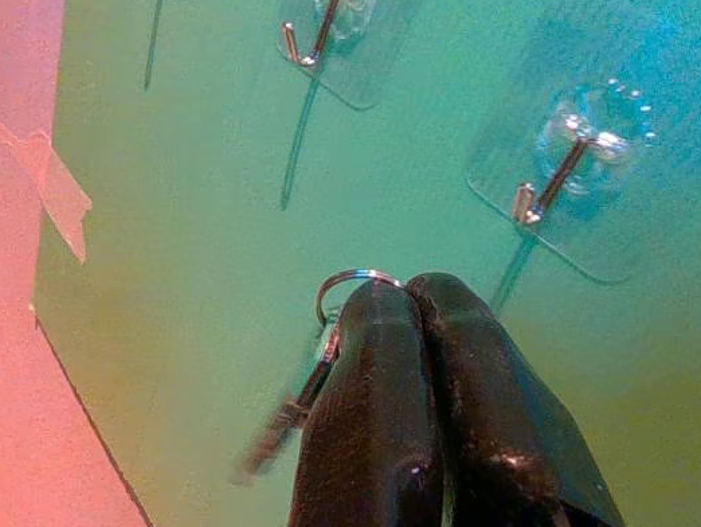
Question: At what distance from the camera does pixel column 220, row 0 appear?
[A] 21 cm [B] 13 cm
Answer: [A] 21 cm

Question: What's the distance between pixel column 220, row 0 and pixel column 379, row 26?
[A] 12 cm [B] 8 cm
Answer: [B] 8 cm

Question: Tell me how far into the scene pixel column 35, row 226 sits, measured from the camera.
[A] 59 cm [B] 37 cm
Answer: [B] 37 cm

